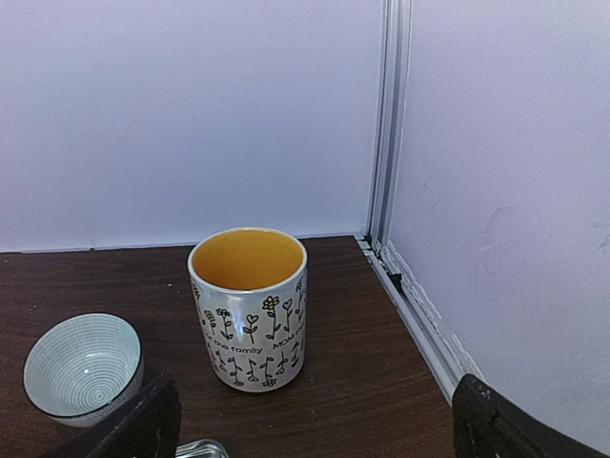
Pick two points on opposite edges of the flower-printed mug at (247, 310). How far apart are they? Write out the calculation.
Real size ~ 7.9 cm
Edge pixels: (197, 310), (304, 310)
Size in pixels = 304 - 197 = 107 px
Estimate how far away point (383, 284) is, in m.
0.411
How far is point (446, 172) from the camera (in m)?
0.353
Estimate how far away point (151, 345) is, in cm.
29.1
